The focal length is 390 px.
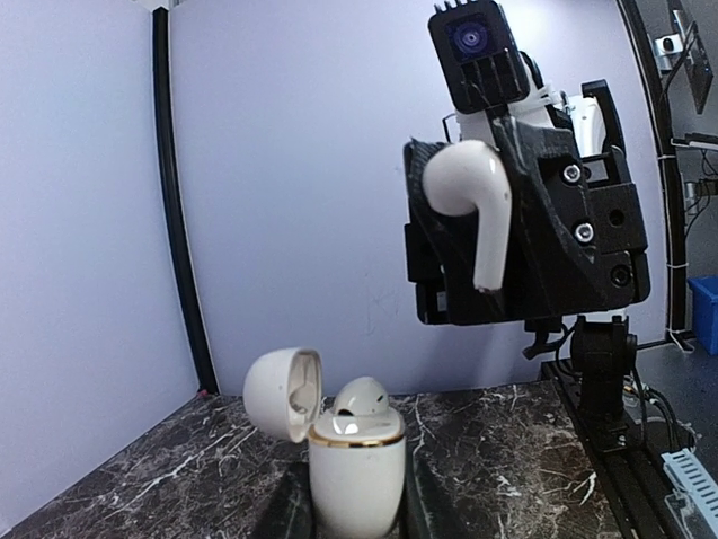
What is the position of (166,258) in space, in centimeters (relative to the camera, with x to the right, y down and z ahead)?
(-42.2, -2.4, 77.6)

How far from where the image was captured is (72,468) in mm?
444

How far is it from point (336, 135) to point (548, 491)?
65.6cm

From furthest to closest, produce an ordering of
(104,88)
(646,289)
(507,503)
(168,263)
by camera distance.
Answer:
(168,263) → (104,88) → (646,289) → (507,503)

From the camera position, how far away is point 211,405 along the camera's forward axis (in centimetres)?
70.8

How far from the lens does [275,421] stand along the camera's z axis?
0.076 meters

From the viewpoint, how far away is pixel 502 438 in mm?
464

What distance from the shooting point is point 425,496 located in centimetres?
7.1

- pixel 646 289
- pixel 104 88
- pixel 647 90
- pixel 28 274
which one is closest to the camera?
pixel 646 289

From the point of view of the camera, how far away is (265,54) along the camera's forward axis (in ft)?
2.313

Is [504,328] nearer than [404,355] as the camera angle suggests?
Yes

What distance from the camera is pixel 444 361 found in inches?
27.89

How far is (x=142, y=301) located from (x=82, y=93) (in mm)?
432

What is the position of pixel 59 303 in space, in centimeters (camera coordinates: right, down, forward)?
(-48.3, 5.5, 49.2)

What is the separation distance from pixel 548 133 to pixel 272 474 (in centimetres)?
50.6

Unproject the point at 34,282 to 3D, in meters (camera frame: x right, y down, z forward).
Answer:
(-0.499, 0.019, 0.449)

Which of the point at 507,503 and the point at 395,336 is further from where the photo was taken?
the point at 395,336

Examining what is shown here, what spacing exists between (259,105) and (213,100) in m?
0.121

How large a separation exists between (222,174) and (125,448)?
58.2cm

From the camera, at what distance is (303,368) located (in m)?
0.091

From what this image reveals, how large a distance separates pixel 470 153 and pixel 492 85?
0.100 metres

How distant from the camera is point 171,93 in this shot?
2.534ft

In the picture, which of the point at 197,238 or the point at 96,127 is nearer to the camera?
the point at 96,127
